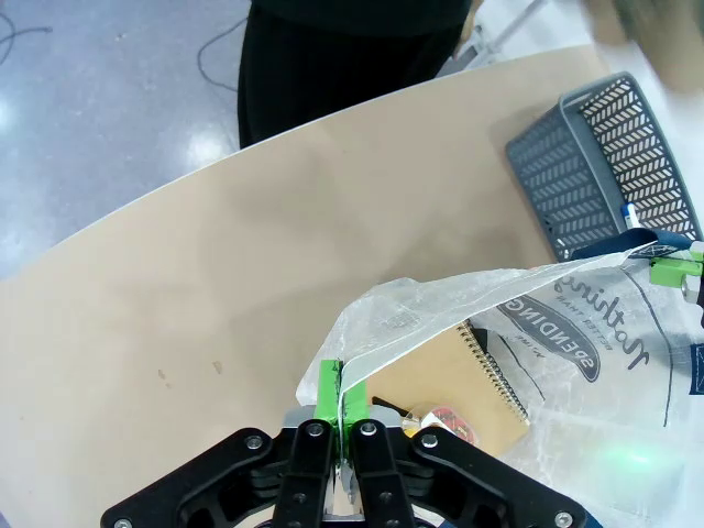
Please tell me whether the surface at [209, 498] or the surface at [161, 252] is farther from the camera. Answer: I'd go with the surface at [161, 252].
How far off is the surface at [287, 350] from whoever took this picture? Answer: 15.0 inches from the camera.
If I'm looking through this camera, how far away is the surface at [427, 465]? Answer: It's 3.6 inches away.
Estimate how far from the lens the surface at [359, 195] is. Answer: I'd say 15.5 inches.
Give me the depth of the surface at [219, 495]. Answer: That's 3.3 inches.
